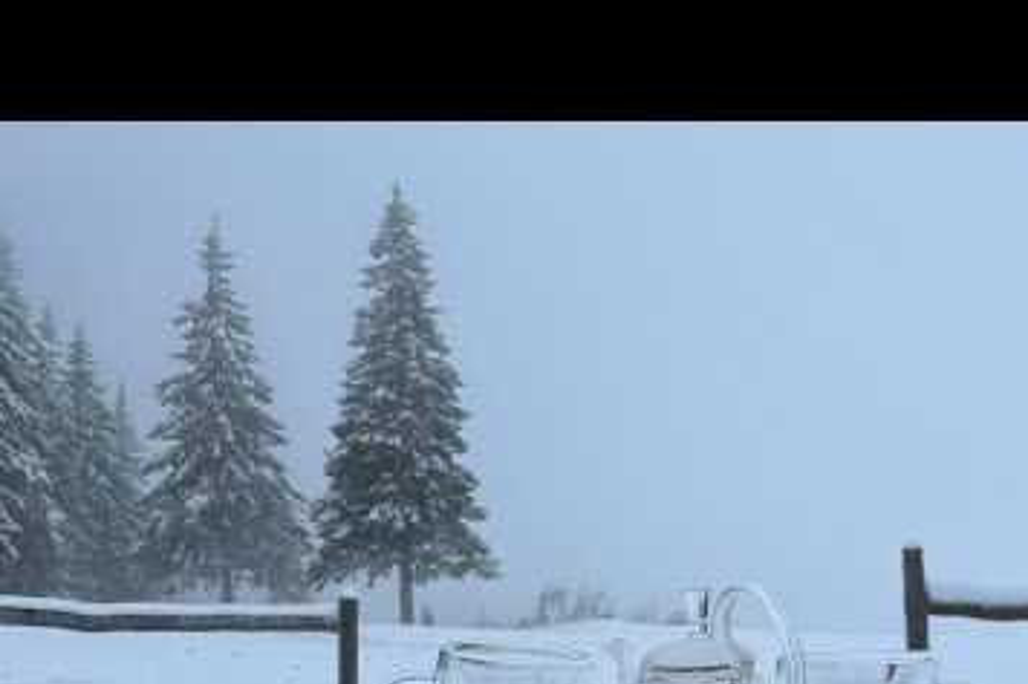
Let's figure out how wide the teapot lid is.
Close to 0.062 m.

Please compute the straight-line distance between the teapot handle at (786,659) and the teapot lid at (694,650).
Around 0.086 m.

